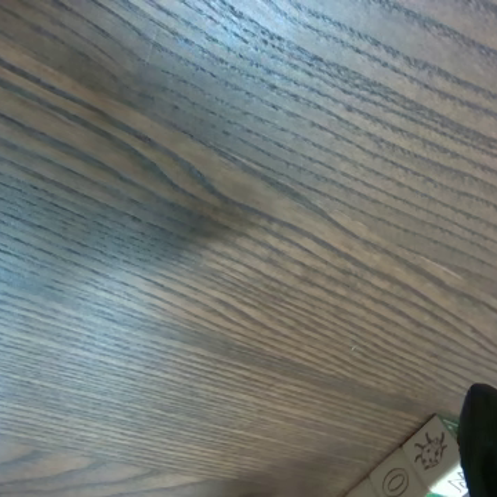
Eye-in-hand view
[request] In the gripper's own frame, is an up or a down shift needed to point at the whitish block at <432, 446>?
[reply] down
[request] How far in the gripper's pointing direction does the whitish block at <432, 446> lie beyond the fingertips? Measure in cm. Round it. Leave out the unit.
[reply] 11
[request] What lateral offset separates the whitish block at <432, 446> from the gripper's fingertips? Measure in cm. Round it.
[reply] 12 right
